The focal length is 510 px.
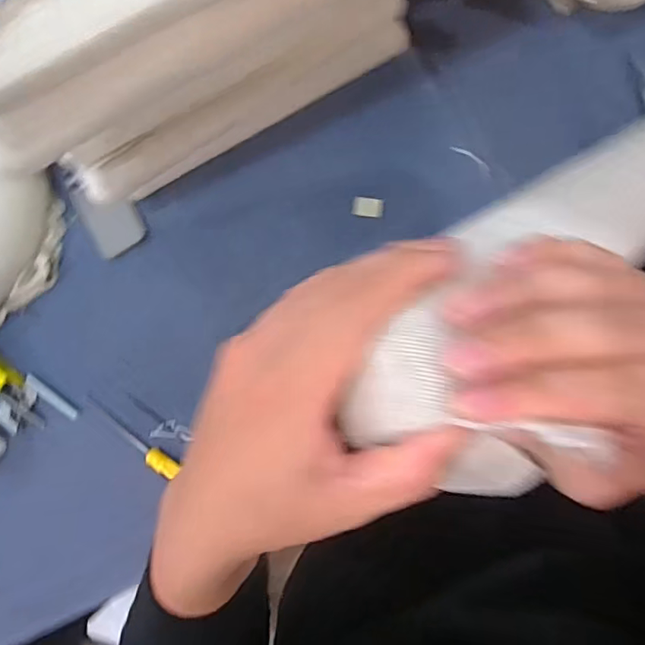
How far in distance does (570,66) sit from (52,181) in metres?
0.757

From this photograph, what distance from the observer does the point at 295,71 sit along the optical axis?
654 millimetres

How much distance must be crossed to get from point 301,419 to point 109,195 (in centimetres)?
57.3

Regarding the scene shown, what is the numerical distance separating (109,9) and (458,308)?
357 mm

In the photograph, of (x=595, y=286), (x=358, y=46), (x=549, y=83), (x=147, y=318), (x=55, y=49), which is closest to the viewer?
(x=595, y=286)

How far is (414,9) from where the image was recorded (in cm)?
72.8

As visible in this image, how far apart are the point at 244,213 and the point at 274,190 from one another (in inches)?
2.29

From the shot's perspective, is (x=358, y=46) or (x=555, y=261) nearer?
(x=555, y=261)

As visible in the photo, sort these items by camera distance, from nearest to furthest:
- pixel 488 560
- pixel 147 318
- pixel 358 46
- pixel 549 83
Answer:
pixel 488 560, pixel 358 46, pixel 549 83, pixel 147 318

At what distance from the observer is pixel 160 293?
2.628ft

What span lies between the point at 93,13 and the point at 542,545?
479mm

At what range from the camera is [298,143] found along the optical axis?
724 mm

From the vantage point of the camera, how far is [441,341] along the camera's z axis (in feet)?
0.598

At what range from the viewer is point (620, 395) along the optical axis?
17.2cm

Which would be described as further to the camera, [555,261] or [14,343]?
[14,343]

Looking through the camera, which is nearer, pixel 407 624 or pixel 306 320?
pixel 306 320

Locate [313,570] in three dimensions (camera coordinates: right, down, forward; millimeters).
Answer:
(-7, 170, 345)

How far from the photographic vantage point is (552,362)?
6.72 inches

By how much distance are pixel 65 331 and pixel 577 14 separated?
855mm

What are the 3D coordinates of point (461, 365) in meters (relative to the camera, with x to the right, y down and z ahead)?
(0.048, 0.015, 0.178)

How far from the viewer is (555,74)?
714 millimetres

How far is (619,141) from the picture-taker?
434mm

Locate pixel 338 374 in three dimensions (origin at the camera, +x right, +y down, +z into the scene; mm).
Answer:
(6, 20, 194)
